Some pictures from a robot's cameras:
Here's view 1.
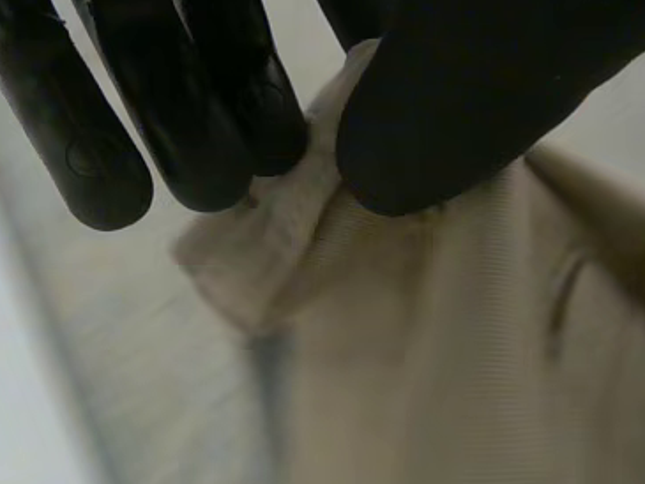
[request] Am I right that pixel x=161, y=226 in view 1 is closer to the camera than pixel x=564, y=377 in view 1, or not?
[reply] No.
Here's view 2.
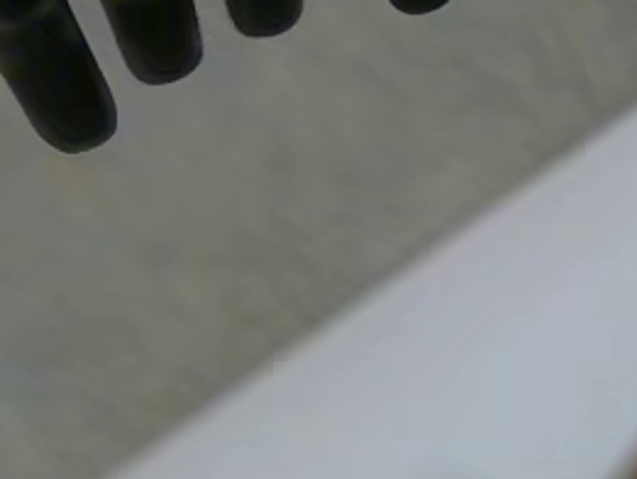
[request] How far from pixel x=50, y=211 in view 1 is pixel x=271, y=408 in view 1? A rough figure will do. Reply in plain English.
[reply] 28 centimeters or so.
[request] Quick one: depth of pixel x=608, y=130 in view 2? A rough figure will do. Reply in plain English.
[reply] 63 centimeters from the camera.
